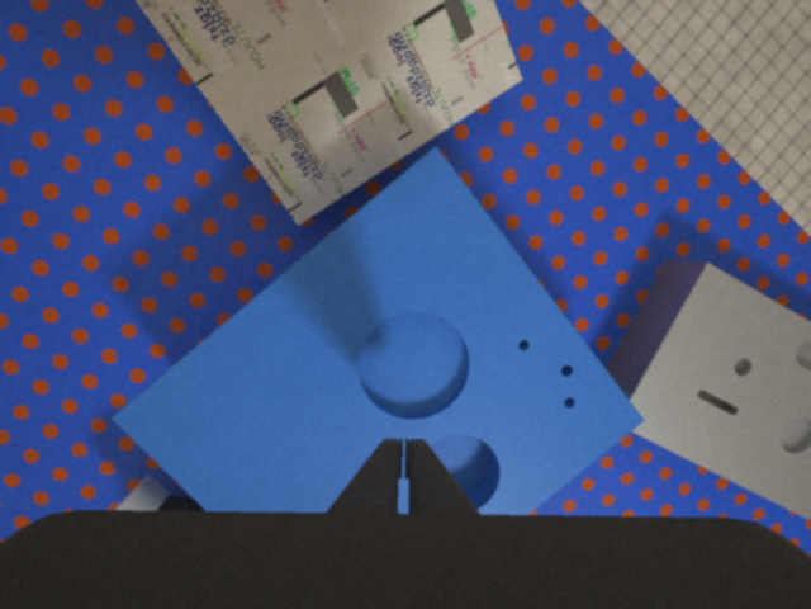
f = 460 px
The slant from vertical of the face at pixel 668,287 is 0°.
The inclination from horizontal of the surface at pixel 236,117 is 20°.
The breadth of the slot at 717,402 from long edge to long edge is 0.4 centimetres.
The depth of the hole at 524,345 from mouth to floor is 0.5 centimetres.
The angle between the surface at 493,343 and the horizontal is 0°.
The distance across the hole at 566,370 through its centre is 0.5 centimetres.
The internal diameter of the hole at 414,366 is 4.5 centimetres.
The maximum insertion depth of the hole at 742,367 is 0.5 centimetres.
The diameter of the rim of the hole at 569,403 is 0.5 centimetres.
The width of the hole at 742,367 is 0.9 centimetres.
